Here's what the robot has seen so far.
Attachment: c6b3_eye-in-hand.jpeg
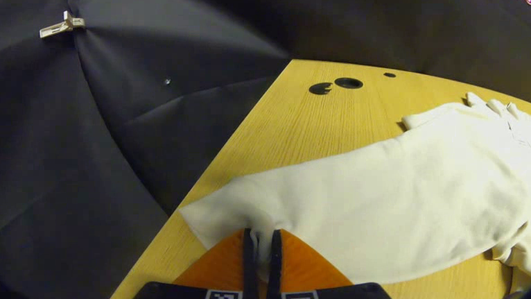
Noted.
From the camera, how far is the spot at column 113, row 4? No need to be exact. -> about 11 inches
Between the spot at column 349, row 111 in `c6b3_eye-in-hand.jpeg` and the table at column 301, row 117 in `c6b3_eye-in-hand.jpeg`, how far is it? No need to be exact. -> about 3 inches
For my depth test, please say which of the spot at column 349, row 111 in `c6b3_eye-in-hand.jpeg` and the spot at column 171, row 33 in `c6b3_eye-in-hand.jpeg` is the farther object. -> the spot at column 171, row 33 in `c6b3_eye-in-hand.jpeg`
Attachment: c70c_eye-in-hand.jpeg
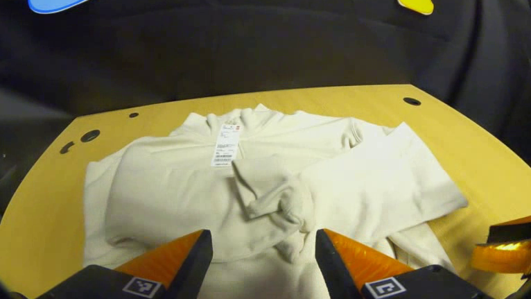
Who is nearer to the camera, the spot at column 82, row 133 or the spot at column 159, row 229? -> the spot at column 159, row 229
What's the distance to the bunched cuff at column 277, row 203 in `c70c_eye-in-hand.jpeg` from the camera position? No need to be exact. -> about 8 inches
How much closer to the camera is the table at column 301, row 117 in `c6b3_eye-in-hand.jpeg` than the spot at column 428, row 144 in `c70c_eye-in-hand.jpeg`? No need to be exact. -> 2 inches
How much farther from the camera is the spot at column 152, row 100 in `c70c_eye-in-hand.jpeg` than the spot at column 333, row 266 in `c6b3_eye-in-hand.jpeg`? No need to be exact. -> 16 inches
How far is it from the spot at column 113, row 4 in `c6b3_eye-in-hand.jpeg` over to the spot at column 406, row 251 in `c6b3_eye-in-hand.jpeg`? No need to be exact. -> about 24 inches
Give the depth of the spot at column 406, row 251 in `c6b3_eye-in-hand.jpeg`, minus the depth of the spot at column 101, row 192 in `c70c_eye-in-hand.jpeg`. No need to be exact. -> -5 inches
